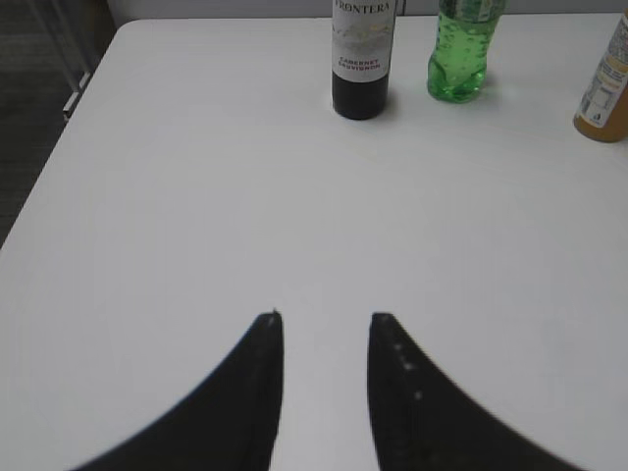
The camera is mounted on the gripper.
Any idea how far pixel (175, 238) is from pixel (149, 286)? Give it in mm. Number only.

54

camera to pixel (149, 286) longer than camera to pixel (77, 456)?

yes

Does pixel (18, 439) lie farther from the camera than pixel (337, 186)?

no

